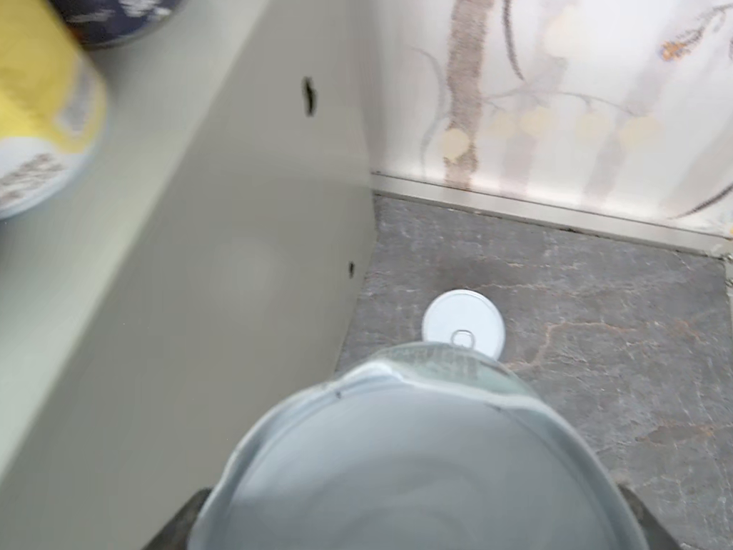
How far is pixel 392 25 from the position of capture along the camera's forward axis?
0.435 meters

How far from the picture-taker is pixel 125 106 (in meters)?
0.186

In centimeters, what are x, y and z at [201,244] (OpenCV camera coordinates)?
(-6.6, -1.2, 20.4)

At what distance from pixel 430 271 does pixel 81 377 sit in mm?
410

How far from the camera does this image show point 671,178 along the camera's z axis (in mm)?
496

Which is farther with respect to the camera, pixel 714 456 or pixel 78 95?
pixel 714 456

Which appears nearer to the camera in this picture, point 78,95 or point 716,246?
point 78,95

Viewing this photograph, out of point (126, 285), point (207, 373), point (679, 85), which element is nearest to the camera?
point (126, 285)

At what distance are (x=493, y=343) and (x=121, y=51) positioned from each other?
351 millimetres

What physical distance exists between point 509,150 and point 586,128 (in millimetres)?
85

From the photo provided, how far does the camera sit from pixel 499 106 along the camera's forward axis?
0.480 m

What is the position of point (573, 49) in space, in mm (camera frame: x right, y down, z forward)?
(185, -188, 405)

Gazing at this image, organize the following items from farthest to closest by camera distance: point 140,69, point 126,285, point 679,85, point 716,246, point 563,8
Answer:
point 716,246
point 679,85
point 563,8
point 140,69
point 126,285

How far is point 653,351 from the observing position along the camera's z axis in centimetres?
47.7

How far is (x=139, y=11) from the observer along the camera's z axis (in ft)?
0.628

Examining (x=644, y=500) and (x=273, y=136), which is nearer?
(x=273, y=136)

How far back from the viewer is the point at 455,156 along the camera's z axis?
558 mm

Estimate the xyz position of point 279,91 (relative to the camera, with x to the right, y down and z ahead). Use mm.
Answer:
(-41, -85, 237)

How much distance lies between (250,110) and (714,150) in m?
0.470

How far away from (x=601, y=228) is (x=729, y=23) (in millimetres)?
245

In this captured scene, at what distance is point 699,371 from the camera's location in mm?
466

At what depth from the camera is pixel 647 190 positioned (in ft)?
1.703

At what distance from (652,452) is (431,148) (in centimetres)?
37.0
